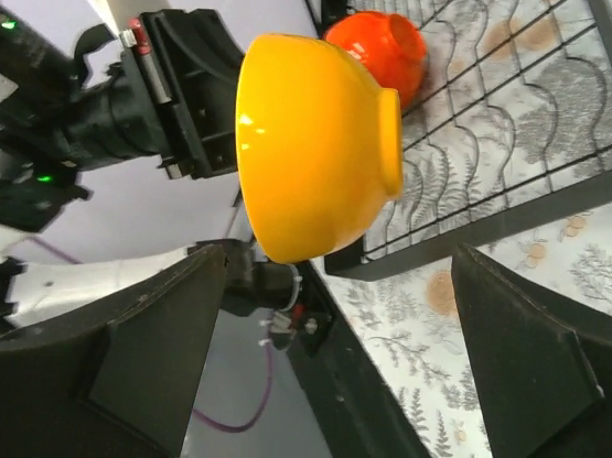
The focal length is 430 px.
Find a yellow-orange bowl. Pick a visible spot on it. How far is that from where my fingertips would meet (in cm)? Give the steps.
Where the fingertips would meet: pixel (338, 254), depth ≈ 14.9 cm
Yellow-orange bowl: pixel (318, 127), depth ≈ 16.6 cm
Forward = object depth - fingertip depth = 16.6 - 14.9 = 1.7 cm
Right of the fingertips ≈ -0.8 cm
Down from the fingertips ≈ -4.6 cm
Total distance = √(forward² + right² + down²) = √(1.7² + (-0.8)² + (-4.6)²) = 5.0 cm
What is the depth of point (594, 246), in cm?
29.3
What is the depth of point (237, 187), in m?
0.85
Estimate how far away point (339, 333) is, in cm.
50.8
